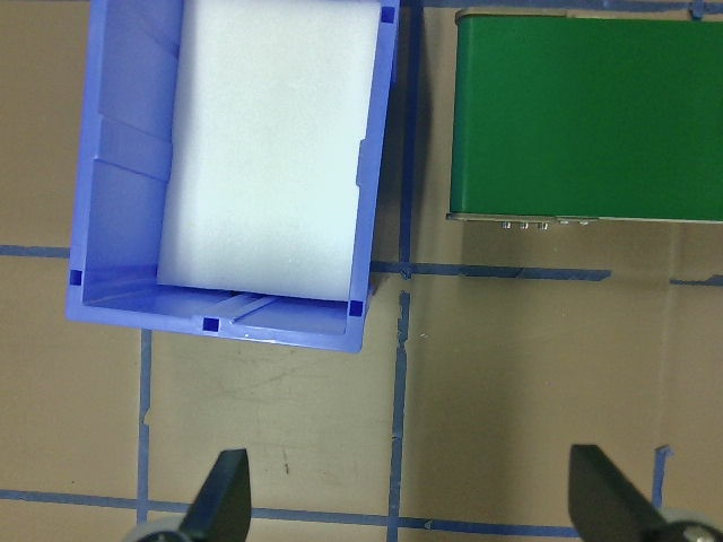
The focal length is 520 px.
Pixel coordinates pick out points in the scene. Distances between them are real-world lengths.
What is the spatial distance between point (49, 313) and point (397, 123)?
0.374 m

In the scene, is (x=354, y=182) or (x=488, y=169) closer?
(x=488, y=169)

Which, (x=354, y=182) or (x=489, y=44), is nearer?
(x=489, y=44)

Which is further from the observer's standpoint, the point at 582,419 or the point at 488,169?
the point at 582,419

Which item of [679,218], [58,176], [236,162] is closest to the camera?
[679,218]

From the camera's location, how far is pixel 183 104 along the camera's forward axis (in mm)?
440

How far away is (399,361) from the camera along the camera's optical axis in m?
0.479

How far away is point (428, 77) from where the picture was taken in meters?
0.465

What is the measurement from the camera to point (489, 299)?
0.472 meters

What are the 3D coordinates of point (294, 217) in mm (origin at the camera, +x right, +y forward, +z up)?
(-60, 440, 46)

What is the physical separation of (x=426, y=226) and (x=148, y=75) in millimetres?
258

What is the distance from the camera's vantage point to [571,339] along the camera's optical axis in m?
0.469

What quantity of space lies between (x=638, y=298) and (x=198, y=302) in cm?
37.7

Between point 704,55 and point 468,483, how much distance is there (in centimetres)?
40.0

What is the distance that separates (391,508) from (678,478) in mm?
261

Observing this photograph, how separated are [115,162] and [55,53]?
0.201 metres

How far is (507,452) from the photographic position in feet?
1.567

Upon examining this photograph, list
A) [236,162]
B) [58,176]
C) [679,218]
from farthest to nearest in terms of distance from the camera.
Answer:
[58,176] → [236,162] → [679,218]

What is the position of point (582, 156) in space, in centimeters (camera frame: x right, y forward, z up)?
(16.2, 39.2, 8.7)

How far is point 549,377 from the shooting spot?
472 mm

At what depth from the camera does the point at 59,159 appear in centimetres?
49.0

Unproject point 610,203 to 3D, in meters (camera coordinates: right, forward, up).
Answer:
(0.183, 0.391, 0.051)

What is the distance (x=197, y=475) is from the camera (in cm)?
49.7
